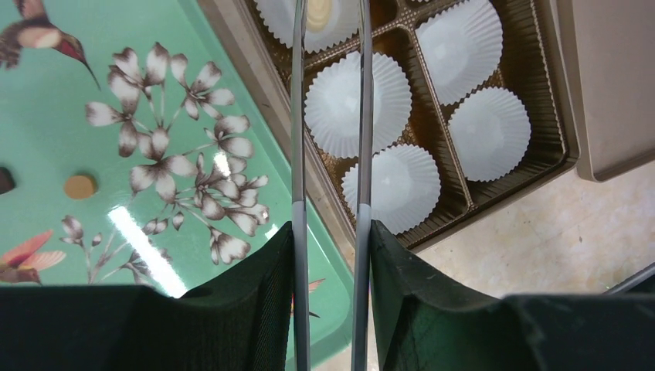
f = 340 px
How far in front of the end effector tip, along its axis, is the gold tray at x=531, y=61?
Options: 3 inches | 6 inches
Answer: 6 inches
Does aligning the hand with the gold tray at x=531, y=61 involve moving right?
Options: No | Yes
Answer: Yes
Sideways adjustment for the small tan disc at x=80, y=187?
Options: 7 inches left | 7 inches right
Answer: 7 inches left
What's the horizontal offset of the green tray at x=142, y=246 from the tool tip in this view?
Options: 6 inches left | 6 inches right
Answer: 6 inches left
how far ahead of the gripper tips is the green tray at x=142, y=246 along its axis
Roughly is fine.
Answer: 2 inches
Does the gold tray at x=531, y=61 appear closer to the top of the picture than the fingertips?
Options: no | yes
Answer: yes
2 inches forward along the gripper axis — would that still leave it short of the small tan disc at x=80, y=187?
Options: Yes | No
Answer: Yes
